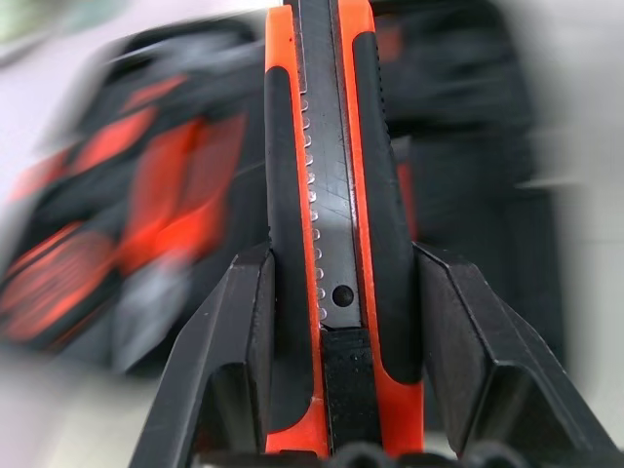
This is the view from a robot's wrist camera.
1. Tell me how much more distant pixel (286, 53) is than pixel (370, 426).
2.3 cm
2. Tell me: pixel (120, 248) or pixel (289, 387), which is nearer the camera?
Pixel (289, 387)
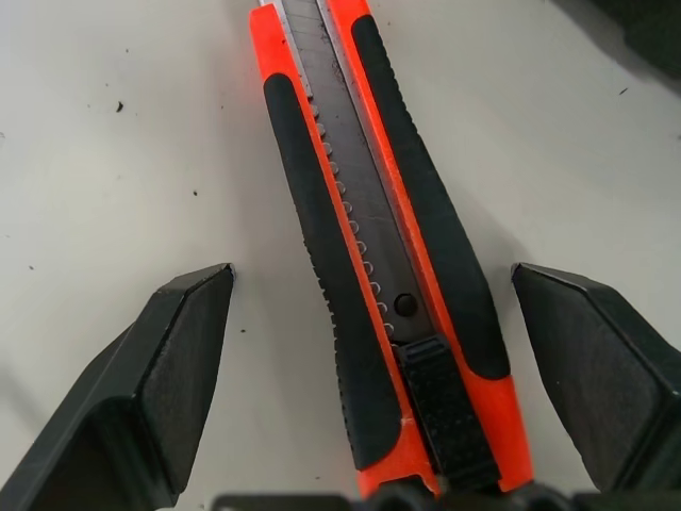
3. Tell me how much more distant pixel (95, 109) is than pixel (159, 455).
3.8 cm
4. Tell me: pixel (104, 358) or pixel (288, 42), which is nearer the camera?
Pixel (104, 358)
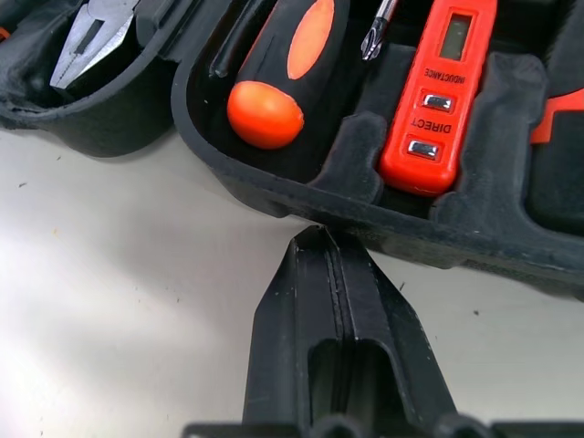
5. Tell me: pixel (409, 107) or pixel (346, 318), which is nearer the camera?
Pixel (346, 318)
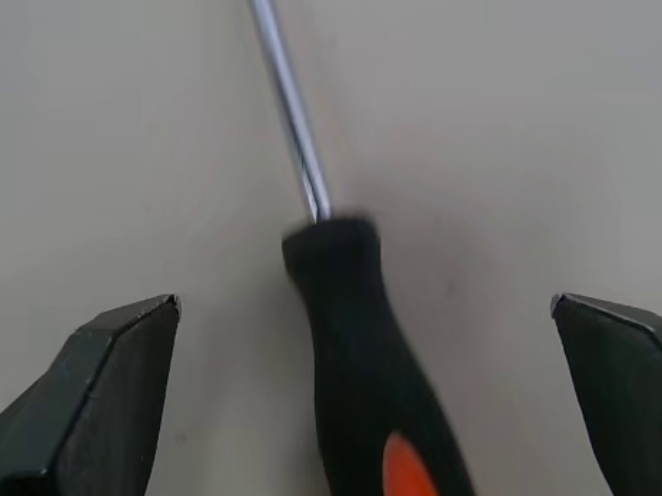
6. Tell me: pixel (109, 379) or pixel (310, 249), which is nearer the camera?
Pixel (109, 379)
